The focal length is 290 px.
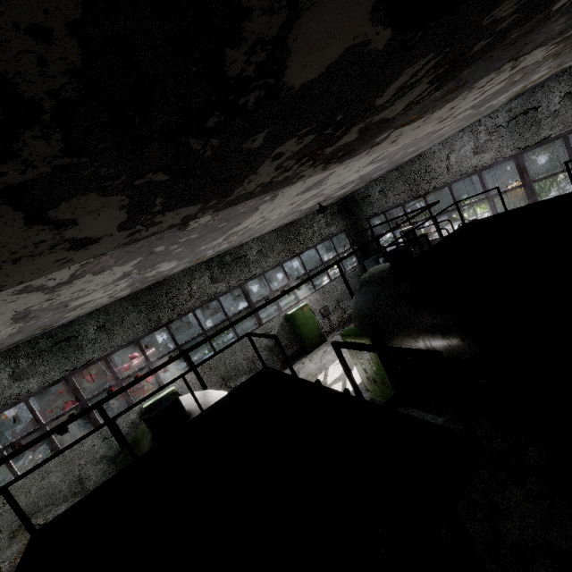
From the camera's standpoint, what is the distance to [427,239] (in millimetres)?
6074

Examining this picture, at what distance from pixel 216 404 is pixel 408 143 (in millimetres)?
8560

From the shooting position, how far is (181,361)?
28797 mm

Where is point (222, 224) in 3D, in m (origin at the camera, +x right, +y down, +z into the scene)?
(-1.47, -1.43, 6.68)

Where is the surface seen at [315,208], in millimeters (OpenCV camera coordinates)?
(1591, -4234, 15664)

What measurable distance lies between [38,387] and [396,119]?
14.0 meters

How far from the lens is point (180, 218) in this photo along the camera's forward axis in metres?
4.37

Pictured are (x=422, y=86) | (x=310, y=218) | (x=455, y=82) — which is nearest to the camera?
(x=422, y=86)

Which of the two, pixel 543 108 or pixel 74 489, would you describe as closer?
pixel 543 108

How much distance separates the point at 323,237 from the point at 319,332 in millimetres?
5820

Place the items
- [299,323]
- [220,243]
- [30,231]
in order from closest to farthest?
[30,231]
[220,243]
[299,323]

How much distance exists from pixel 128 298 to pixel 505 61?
13.4m

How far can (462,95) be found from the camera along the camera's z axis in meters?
5.45

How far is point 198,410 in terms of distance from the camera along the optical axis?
5.72 m

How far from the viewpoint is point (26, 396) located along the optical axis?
10398 mm

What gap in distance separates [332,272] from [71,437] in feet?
98.9

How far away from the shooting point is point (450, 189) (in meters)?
13.4

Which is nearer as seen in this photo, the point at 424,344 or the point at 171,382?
the point at 171,382

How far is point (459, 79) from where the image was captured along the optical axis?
4262mm

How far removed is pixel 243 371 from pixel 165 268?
6.98 metres

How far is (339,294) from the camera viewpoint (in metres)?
17.6

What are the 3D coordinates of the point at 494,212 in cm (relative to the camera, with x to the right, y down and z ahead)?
(907, -320, 1243)

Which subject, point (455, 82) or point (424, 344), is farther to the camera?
point (424, 344)
